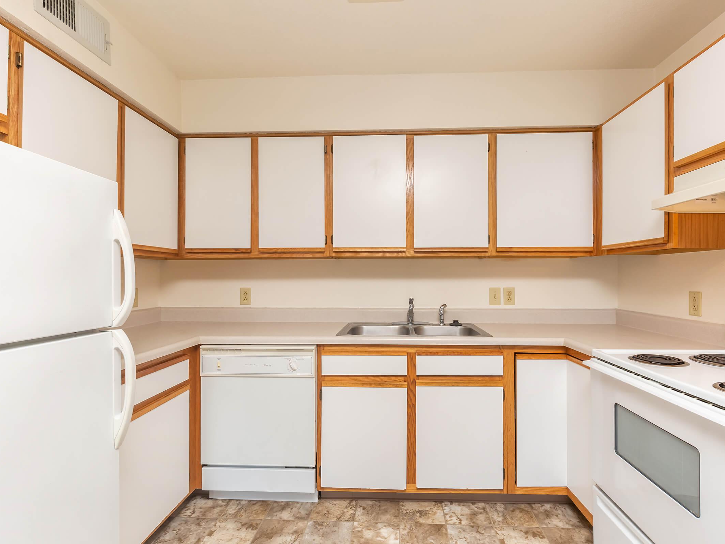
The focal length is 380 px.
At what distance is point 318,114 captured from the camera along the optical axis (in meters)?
2.31

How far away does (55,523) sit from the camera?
2.90 ft

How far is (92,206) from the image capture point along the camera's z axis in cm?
103

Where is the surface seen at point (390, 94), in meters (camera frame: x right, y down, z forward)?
(0.17, -1.07, 2.27)

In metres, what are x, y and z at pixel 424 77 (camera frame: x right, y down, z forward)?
(0.37, -1.17, 2.27)

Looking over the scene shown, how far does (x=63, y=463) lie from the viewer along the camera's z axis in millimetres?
911

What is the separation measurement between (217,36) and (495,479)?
8.75 ft

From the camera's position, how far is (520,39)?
1927 millimetres

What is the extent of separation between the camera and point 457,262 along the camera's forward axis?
250cm

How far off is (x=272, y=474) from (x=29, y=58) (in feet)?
6.68

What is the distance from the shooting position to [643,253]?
2036mm

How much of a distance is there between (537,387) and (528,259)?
886mm

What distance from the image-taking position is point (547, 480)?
1.91m

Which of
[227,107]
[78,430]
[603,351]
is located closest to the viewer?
[78,430]

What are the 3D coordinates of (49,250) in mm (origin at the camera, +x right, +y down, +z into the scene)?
(-709, -50, 892)

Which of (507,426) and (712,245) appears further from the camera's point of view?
(507,426)

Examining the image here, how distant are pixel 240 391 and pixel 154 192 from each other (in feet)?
3.85

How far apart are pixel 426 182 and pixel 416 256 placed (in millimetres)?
441

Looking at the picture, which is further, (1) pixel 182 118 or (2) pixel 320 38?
(1) pixel 182 118

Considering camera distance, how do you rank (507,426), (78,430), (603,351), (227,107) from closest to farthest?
(78,430) → (603,351) → (507,426) → (227,107)

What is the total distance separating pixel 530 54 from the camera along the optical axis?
6.74 feet

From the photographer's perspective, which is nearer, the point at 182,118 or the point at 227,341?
the point at 227,341

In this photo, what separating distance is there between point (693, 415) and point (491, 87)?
1939 mm
